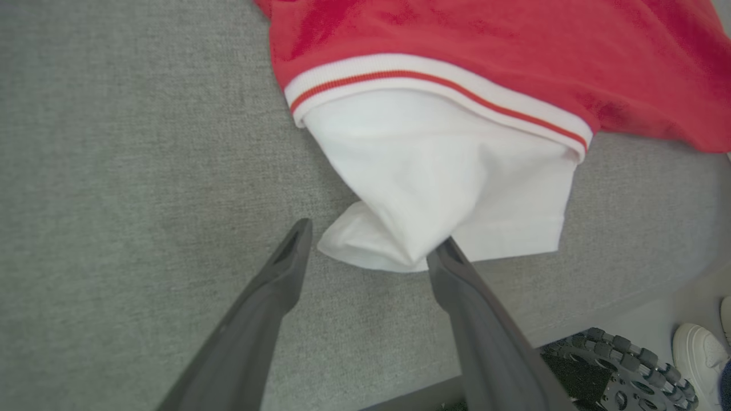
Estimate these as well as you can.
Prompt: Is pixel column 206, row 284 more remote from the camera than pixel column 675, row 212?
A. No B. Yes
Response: A.

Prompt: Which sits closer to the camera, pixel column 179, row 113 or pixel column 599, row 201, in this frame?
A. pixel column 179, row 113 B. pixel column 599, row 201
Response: A.

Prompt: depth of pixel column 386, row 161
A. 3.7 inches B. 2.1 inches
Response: A.

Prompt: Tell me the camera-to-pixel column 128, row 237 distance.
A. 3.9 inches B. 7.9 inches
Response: A.

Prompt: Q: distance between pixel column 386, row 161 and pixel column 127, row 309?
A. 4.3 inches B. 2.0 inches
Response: A.

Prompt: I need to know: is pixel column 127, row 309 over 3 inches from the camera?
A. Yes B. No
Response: A.

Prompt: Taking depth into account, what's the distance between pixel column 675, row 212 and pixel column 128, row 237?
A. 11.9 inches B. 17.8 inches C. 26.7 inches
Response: A.

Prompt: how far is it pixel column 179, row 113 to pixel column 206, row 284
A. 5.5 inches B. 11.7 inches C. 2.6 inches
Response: C.

